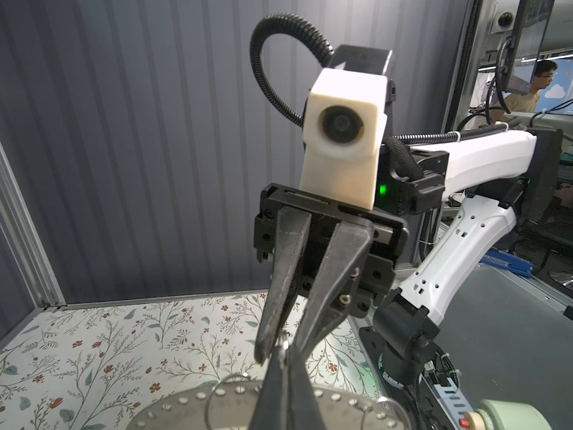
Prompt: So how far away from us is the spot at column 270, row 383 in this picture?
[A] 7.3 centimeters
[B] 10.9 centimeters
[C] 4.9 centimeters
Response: A

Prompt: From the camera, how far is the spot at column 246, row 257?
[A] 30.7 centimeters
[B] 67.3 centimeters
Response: B

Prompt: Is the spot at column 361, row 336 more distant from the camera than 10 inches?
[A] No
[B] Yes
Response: B

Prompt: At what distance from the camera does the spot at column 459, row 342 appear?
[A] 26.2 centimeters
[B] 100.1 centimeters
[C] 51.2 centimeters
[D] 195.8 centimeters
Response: C

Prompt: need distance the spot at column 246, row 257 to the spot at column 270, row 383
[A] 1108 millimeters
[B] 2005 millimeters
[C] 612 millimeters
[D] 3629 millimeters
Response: C

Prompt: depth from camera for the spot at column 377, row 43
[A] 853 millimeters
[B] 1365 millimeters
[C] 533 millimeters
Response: C

